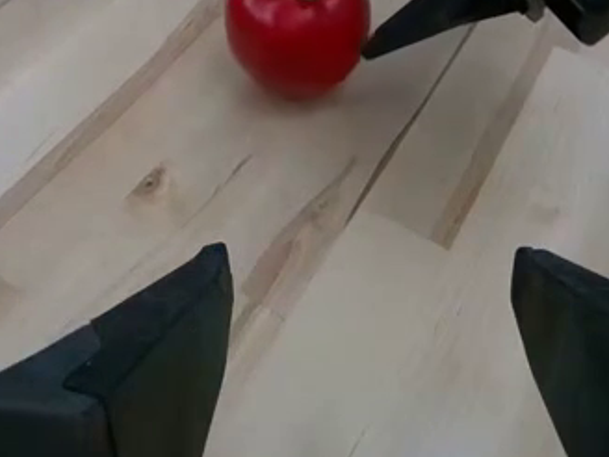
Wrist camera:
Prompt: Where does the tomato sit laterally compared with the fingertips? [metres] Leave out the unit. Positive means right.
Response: -0.020

